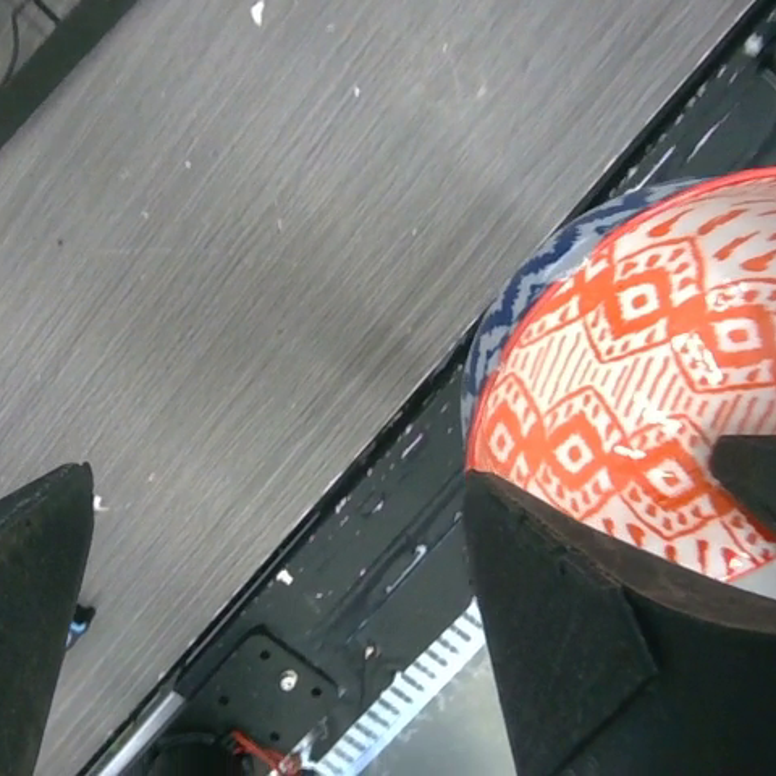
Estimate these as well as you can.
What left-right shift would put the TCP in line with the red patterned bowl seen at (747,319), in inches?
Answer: Probably 5.1 inches right.
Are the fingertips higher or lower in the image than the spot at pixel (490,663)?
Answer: The fingertips are higher in the image.
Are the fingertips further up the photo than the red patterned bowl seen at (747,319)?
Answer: No.
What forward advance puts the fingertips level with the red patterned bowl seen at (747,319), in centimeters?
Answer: 5.7 centimeters.
